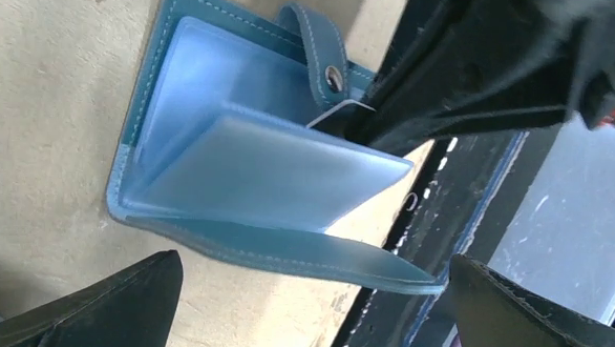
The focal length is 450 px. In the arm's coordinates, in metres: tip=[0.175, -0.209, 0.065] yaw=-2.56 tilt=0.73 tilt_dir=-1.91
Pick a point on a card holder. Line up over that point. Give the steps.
Card holder: pixel (233, 180)
Where the gripper would land: (309, 261)
Error right in the image ~ -0.013 m
Error up in the image ~ 0.023 m
Image right, in the arm's axes = (cos(yaw), sin(yaw)) = (cos(-2.56), sin(-2.56)) = (-0.836, -0.549)
Image up, in the arm's axes = (-sin(yaw), cos(yaw)) = (0.549, -0.836)
Move = error right * image right + error up * image up = -0.013 * (-0.836, -0.549) + 0.023 * (0.549, -0.836) = (0.023, -0.012) m
New position = tip + move = (0.175, -0.209) + (0.023, -0.012) = (0.198, -0.221) m
Length of the move = sqrt(0.023**2 + (-0.012)**2) = 0.026 m
Lined up before the move (within 0.02 m)? 0.026 >= 0.02, so no
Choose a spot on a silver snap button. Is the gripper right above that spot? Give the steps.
Silver snap button: pixel (332, 73)
Where the gripper would land: (309, 261)
Error right in the image ~ 0.026 m
Error up in the image ~ 0.055 m
Image right, in the arm's axes = (cos(yaw), sin(yaw)) = (cos(-2.56), sin(-2.56)) = (-0.836, -0.549)
Image up, in the arm's axes = (-sin(yaw), cos(yaw)) = (0.549, -0.836)
Move = error right * image right + error up * image up = 0.026 * (-0.836, -0.549) + 0.055 * (0.549, -0.836) = (0.008, -0.060) m
New position = tip + move = (0.175, -0.209) + (0.008, -0.060) = (0.183, -0.269) m
Length of the move = sqrt(0.008**2 + (-0.060)**2) = 0.061 m
Lined up (within 0.02 m)? 0.061 >= 0.02, so no
